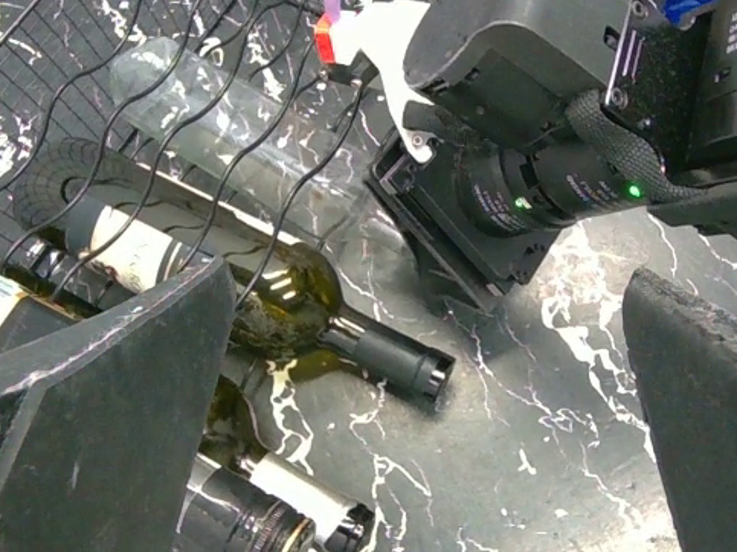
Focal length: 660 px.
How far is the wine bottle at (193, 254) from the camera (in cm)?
40.9
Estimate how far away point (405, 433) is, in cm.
41.9
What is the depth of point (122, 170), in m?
0.421
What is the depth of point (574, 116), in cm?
21.9
